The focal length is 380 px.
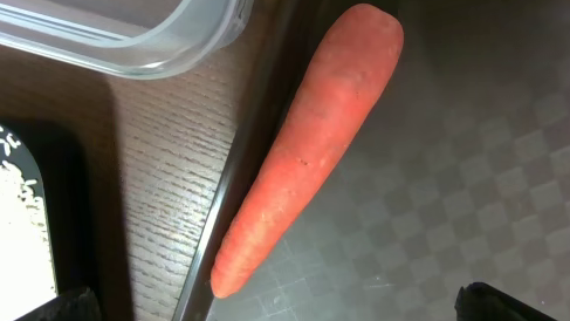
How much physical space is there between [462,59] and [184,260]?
0.16 m

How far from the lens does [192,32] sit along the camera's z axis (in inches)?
2.87

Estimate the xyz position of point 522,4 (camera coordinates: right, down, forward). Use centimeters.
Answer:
(9.7, -6.4, 15.7)

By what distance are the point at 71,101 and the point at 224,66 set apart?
0.07m

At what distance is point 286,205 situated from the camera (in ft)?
0.51

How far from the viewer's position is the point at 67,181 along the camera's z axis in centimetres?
16.1

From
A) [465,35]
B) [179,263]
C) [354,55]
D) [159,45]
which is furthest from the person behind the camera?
[179,263]

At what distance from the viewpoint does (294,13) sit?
16.3cm

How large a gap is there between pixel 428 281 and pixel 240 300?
0.311ft

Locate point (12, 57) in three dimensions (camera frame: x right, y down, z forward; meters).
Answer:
(-0.125, -0.047, 0.171)

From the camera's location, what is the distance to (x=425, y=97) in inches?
6.60

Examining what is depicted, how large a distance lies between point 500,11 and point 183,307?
0.660 feet

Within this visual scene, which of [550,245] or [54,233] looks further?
[550,245]

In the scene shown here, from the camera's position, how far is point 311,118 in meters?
0.14

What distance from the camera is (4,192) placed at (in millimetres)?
180

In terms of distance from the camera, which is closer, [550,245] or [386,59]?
[386,59]

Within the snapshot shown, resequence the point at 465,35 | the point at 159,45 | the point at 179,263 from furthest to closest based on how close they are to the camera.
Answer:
the point at 179,263 → the point at 465,35 → the point at 159,45

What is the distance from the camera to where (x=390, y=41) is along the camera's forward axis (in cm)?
13.7

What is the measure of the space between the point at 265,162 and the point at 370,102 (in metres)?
0.05

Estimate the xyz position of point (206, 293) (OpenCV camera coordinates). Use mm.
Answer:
(-40, 68, 192)

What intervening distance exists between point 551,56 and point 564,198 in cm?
6.4

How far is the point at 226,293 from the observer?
17.4 centimetres

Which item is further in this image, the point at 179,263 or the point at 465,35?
the point at 179,263
